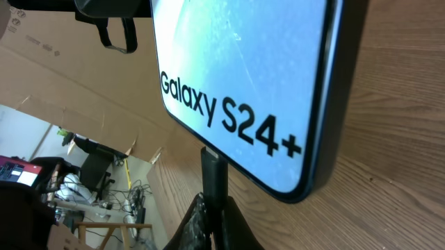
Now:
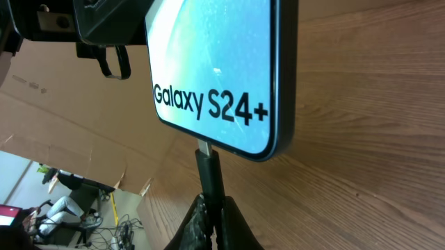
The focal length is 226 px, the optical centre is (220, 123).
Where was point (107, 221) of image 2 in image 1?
[121, 185]
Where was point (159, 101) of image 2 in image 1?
moved
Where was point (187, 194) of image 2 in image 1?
[196, 165]
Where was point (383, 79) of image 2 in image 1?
[418, 56]
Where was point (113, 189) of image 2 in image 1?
[126, 156]
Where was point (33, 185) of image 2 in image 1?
[53, 146]
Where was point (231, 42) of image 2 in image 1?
moved
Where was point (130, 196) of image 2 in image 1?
[142, 164]
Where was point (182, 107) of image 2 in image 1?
moved
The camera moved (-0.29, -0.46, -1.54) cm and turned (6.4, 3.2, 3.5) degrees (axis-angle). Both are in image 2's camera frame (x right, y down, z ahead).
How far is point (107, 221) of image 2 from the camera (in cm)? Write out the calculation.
Match in image 1: (121, 185)
Lens distortion: small
Corrected for the turn = (121, 185) rotated by (-6.4, -3.2, -3.5) degrees = (106, 222)
Parallax in x = 106 − 107 = -1 px, too small to triangulate
Estimated depth ≈ 285.6 cm
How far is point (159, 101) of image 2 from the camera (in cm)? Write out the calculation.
Match in image 1: it moved, so can't triangulate
Estimated depth ≈ 10.2 cm
